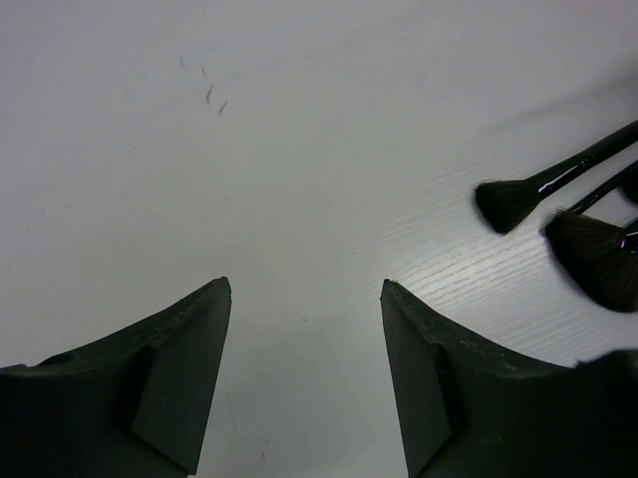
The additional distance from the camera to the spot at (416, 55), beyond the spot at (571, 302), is 47 mm.
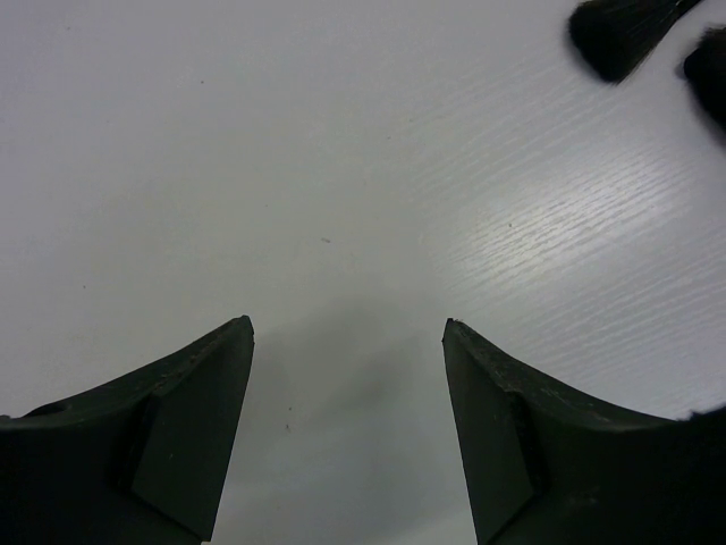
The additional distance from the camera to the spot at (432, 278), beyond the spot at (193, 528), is 109 mm.
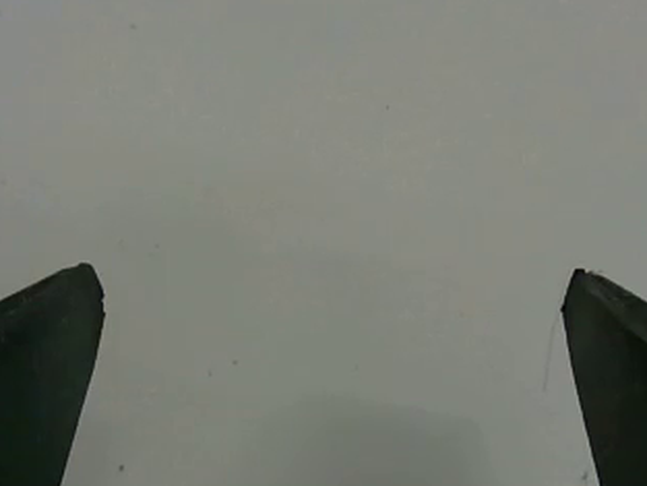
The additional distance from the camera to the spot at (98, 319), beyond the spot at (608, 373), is 35 mm.
